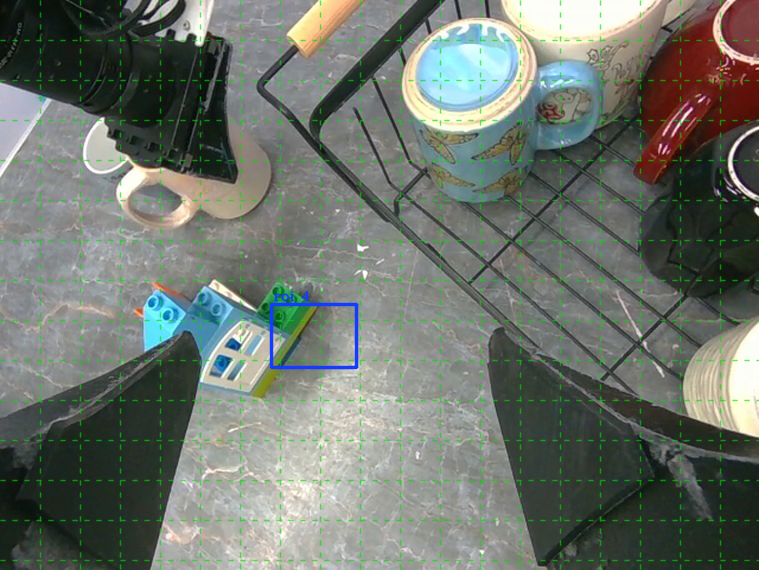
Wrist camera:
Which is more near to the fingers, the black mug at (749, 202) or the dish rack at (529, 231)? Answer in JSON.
{"answer": "black mug"}

